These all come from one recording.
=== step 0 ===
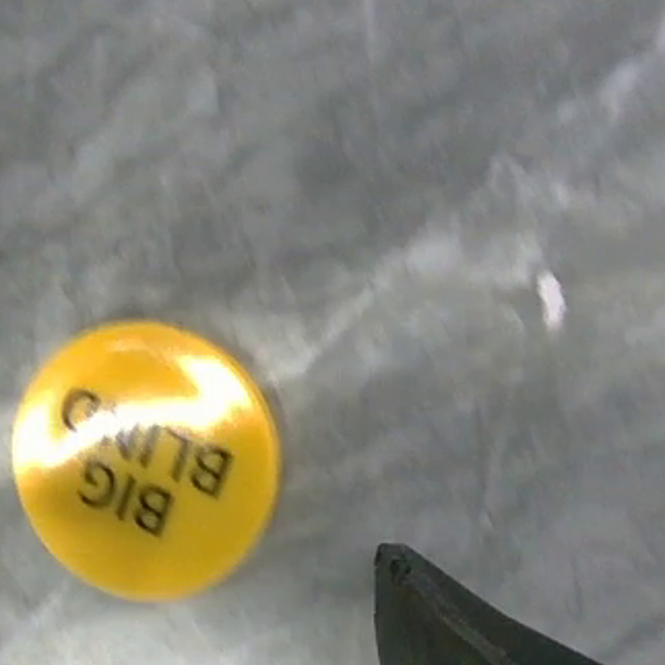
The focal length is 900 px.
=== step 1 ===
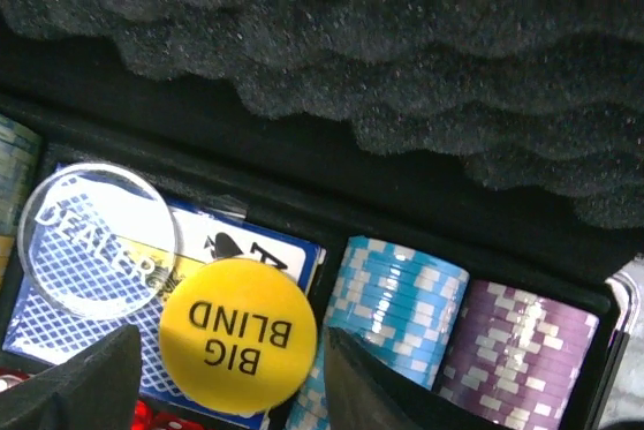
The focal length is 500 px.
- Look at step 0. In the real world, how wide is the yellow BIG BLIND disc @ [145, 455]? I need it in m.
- about 0.050 meters
